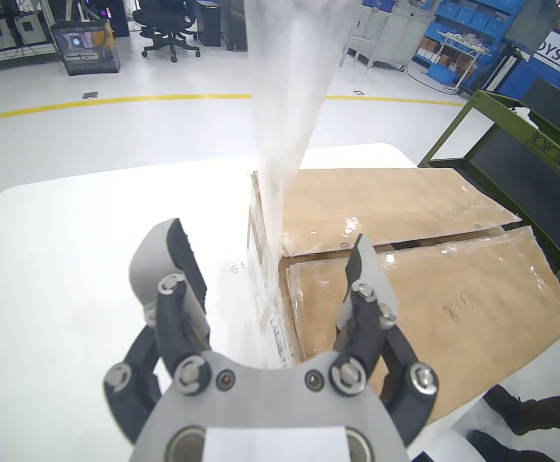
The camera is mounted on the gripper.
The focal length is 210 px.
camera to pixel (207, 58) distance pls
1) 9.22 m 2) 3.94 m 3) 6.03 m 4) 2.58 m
4
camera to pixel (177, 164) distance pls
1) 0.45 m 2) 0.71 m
1
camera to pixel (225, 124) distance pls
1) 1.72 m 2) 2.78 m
1
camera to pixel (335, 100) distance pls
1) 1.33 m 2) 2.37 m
2
